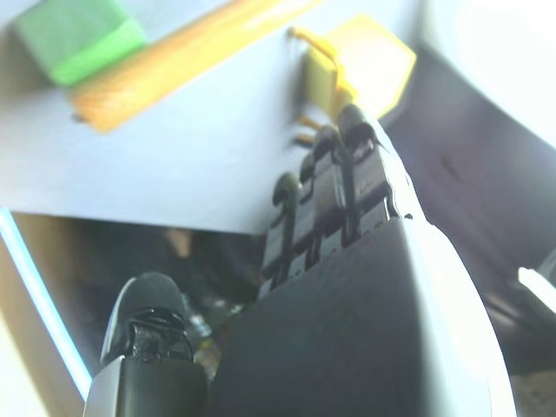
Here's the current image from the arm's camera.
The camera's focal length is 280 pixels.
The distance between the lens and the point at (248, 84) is 14.9in.
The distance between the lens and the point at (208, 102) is 14.1in.
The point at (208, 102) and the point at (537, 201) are 30.4in apart.
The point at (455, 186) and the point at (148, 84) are 32.8in apart.
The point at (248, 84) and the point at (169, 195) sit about 8.6in from each other.
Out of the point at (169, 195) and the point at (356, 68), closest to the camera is the point at (356, 68).
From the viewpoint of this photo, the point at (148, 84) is 7.5in away.
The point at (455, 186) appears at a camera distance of 32.1in.
